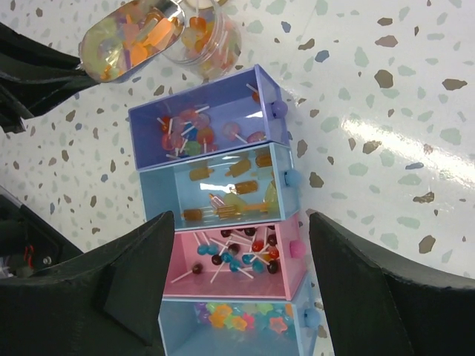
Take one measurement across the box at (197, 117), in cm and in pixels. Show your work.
Real size ≈ 18.0 cm
Endpoints: (130, 129), (284, 103)
Size in the image = √((284 - 130)² + (129 - 103)²) = 156 px
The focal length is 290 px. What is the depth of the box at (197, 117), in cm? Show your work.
Distance from the camera = focal length × real size / size in the image = 290 × 18.0 / 156 = 33.5 cm
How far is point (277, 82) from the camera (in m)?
0.344
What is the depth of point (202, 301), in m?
0.309
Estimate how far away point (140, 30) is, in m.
0.278
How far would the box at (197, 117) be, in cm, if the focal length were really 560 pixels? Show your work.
Distance from the camera = focal length × real size / size in the image = 560 × 18.0 / 156 = 64.6 cm
